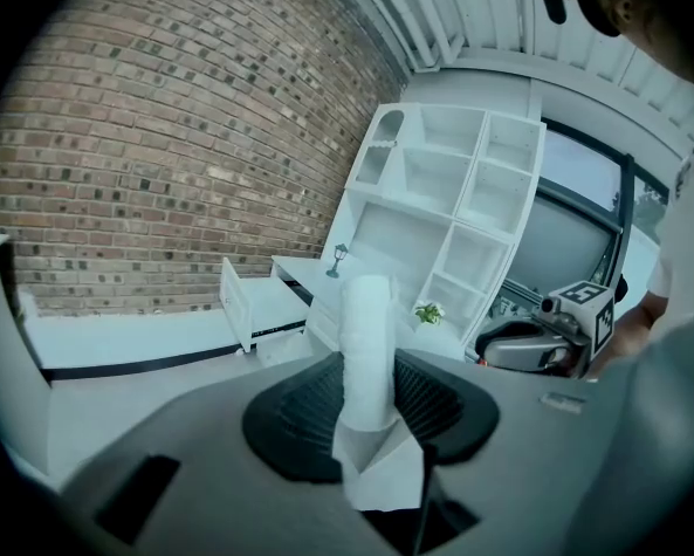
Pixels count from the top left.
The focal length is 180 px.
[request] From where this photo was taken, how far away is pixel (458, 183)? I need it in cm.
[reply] Estimated at 84.7 centimeters.
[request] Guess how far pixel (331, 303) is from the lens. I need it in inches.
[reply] It's 26.9 inches away.
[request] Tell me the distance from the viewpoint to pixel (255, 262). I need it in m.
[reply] Depth: 0.997 meters.
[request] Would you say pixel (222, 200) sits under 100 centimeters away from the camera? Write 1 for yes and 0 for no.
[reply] 1
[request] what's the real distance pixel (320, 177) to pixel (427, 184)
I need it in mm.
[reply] About 688 millimeters apart.
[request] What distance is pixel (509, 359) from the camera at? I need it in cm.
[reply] Its depth is about 12.5 centimeters.
